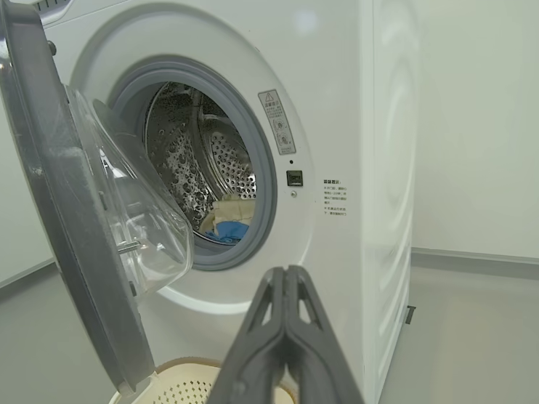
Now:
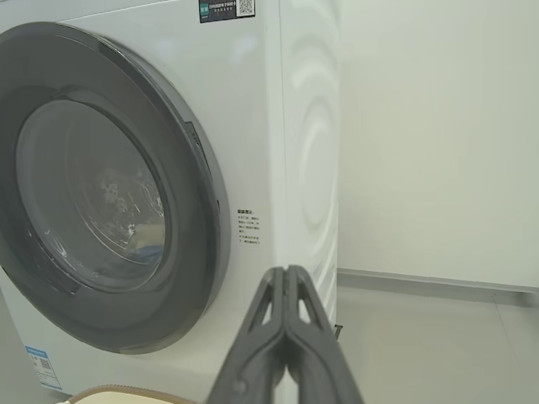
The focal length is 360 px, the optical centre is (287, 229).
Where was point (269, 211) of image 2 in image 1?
[358, 180]
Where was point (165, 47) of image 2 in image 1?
[248, 11]
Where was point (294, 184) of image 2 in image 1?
[380, 152]
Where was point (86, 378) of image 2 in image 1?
[174, 350]
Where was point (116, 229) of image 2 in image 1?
[194, 207]
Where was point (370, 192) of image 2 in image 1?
[446, 166]
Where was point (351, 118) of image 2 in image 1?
[425, 86]
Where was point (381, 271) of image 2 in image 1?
[457, 250]
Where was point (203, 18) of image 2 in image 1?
out of view
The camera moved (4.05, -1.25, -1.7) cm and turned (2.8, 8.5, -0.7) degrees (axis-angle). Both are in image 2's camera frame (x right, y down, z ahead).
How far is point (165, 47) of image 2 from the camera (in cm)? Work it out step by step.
Same point in image 1: (248, 11)
Lens distortion: small
Corrected for the turn = (248, 11) rotated by (-2.8, -8.5, 0.7) degrees = (197, 28)
Shift in x = 197 − 165 = 32 px
Pixels from centre = 197 − 287 = -90 px
Depth = (focal length × move right − pixels from centre × move ahead) ÷ shift = (360 × 4.05 − (-90) × (-1.7)) ÷ 32 = (1458 − 153) ÷ 32 = 1305 ÷ 32 = 40.8 cm
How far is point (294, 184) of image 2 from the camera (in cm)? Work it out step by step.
Same point in image 1: (380, 152)
Lens distortion: small
Corrected for the turn = (380, 152) rotated by (-2.8, -8.5, 0.7) degrees = (325, 173)
Shift in x = 325 − 294 = 31 px
Pixels from centre = 325 − 287 = 38 px
Depth = (focal length × move right − pixels from centre × move ahead) ÷ shift = (360 × 4.05 − 38 × (-1.7)) ÷ 31 = (1458 − (-64.6)) ÷ 31 = 1522.6 ÷ 31 = 49.1 cm
